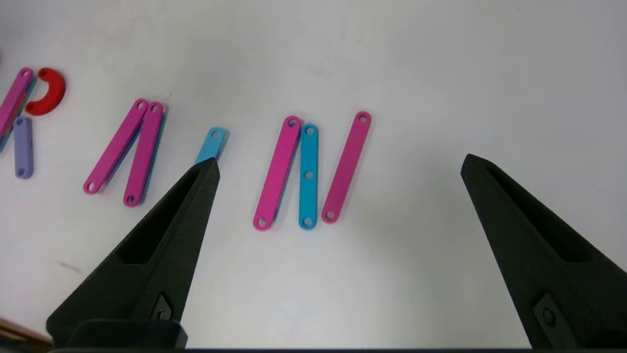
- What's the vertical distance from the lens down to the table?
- 330 mm
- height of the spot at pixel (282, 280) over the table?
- 0 mm
